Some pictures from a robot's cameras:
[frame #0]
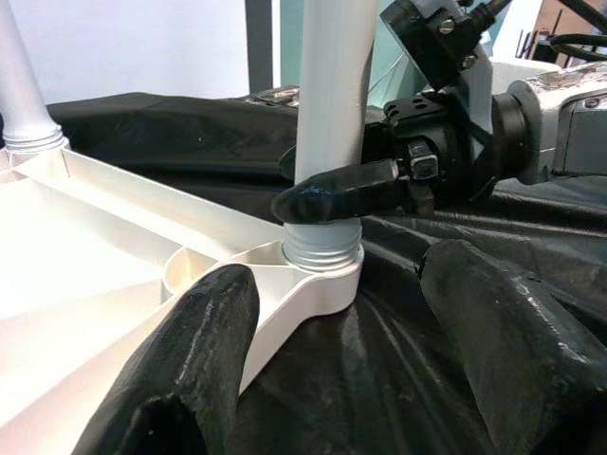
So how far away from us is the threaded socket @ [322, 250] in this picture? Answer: Looks like 0.214 m.
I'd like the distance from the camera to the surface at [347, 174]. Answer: 0.193 m, roughly.
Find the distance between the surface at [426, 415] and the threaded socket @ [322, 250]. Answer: It comes to 0.095 m.
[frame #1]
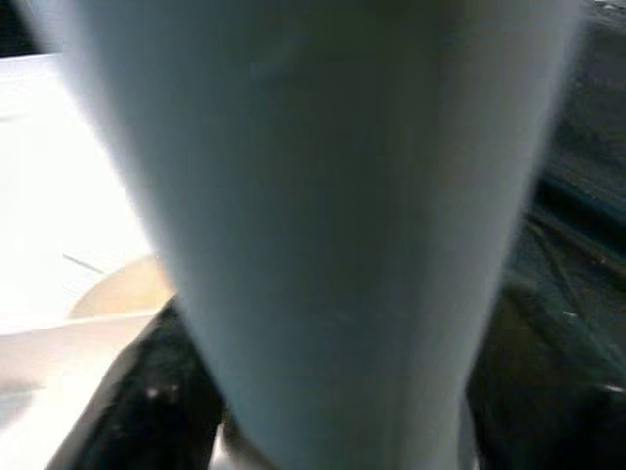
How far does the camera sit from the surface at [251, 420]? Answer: Estimated at 0.065 m.
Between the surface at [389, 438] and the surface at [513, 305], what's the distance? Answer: I get 0.030 m.
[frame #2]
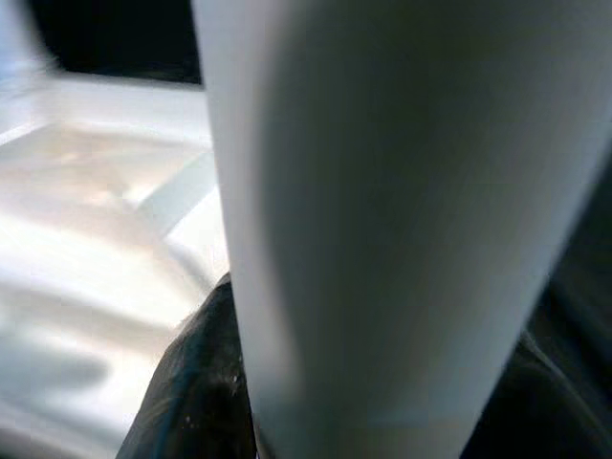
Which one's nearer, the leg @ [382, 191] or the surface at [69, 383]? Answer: Looks like the leg @ [382, 191].
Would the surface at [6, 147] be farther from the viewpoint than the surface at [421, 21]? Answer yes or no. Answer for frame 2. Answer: Yes
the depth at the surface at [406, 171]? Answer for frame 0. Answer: Roughly 0.196 m.
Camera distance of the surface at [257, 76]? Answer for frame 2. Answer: Estimated at 0.061 m.
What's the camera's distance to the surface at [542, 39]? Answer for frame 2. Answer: Approximately 0.051 m.
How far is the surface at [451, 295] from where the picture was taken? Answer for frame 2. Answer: Somewhere near 0.064 m.
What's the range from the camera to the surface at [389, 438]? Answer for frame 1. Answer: The camera is 0.063 m from the surface at [389, 438].
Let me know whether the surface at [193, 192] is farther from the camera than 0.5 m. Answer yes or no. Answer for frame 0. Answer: No
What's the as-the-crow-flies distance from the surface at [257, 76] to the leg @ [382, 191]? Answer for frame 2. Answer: Looks like 0.027 m.
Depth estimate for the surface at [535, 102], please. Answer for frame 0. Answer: Looks like 0.196 m.
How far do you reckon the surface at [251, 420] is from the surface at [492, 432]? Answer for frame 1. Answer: Best guess: 0.041 m.
